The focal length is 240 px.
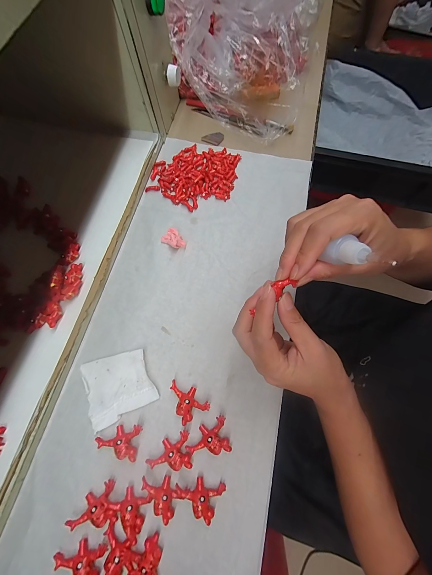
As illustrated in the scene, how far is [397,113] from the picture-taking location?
704 millimetres

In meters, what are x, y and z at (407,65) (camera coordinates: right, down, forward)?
(0.506, -0.587, 0.641)

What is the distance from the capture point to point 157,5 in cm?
29.1

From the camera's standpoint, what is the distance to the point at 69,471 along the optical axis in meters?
0.262

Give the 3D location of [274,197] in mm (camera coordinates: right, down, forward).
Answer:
(87, -134, 361)

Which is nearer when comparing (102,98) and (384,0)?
(102,98)

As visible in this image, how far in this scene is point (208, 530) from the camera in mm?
239

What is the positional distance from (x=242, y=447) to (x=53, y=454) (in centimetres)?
20.6

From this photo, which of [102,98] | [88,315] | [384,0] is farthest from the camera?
[384,0]

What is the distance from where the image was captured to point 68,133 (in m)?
0.394

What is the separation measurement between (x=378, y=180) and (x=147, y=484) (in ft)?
2.360

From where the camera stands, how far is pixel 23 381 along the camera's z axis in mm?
276

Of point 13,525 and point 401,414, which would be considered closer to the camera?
point 401,414

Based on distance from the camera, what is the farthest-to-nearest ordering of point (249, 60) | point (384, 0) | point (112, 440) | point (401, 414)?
point (384, 0) > point (249, 60) > point (112, 440) > point (401, 414)

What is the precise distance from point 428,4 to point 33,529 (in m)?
2.107

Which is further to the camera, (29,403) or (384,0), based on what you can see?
(384,0)

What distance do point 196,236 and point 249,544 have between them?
0.345 meters

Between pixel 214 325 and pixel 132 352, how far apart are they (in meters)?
0.105

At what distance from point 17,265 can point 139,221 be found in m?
0.169

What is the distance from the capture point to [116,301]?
1.056ft

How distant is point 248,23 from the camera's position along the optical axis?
374mm

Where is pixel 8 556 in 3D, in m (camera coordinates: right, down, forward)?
(-0.199, 0.259, 0.233)

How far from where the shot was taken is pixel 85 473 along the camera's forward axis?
10.25 inches
